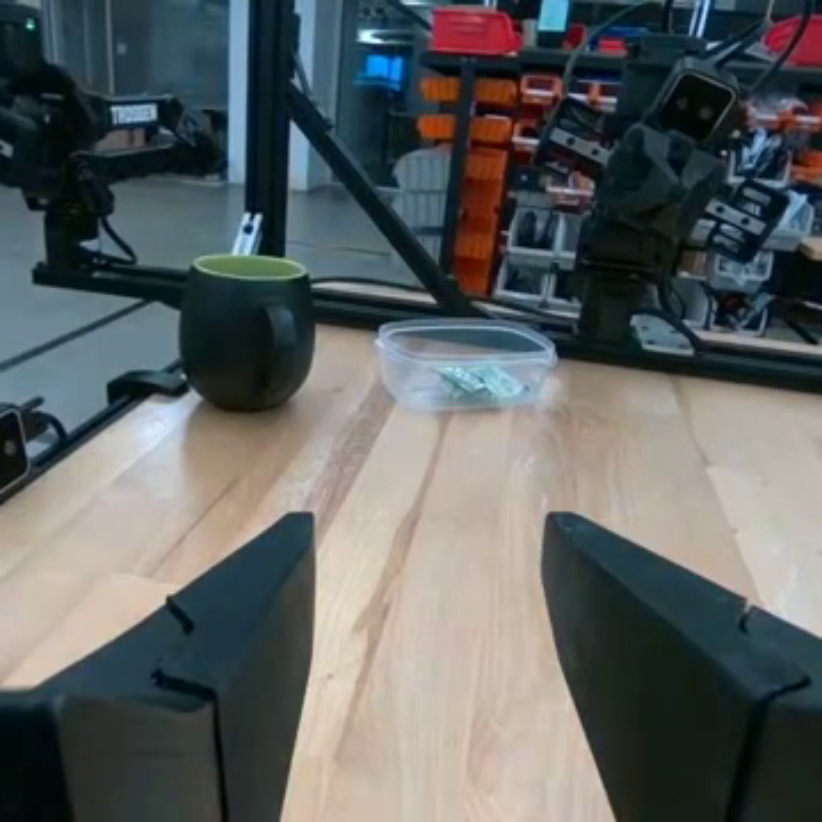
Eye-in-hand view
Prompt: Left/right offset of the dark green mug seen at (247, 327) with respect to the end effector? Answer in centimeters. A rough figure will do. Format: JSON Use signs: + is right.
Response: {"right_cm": -8}

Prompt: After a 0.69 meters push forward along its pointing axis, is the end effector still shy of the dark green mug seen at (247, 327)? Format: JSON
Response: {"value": false}

